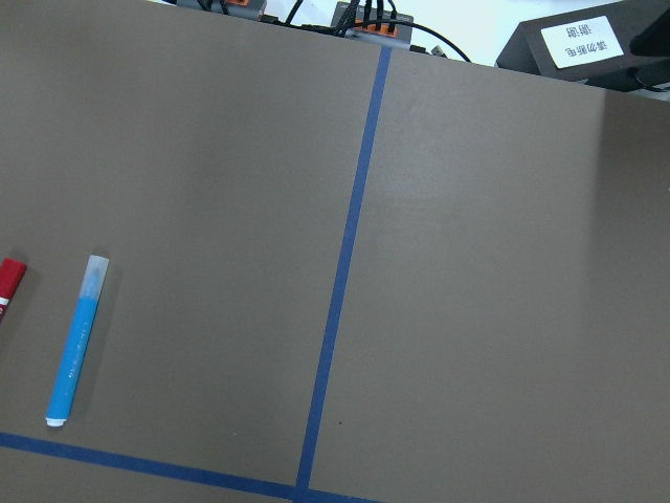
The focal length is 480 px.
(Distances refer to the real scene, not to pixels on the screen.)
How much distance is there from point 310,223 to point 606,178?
27.5 centimetres

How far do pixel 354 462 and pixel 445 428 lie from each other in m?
0.078

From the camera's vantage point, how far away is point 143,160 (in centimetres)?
42.3

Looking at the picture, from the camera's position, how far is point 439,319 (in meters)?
0.407

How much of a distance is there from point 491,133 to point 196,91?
0.897 feet

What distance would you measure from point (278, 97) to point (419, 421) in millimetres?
307

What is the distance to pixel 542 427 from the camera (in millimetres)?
392

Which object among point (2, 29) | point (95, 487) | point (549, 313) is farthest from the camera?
point (2, 29)

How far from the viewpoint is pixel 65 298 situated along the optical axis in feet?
1.294

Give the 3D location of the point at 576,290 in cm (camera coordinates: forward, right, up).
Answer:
(41.8, 20.9, -3.5)

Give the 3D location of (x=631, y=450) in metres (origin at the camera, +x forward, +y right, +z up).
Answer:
(0.392, 0.242, -0.163)

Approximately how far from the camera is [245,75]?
1.463 ft

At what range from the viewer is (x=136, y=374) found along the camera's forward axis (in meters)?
0.385

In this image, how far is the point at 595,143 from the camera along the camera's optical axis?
1.475ft

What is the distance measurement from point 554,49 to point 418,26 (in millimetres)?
146

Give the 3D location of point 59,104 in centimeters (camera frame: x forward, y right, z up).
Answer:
(43.1, -24.7, 13.0)

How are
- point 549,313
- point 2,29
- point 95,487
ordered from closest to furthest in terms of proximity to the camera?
1. point 95,487
2. point 549,313
3. point 2,29

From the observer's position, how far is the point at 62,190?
0.414 meters

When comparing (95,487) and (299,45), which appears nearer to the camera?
(95,487)

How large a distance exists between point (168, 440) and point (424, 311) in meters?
0.229

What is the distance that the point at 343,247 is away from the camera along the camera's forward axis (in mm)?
416

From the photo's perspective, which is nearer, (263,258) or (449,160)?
(263,258)
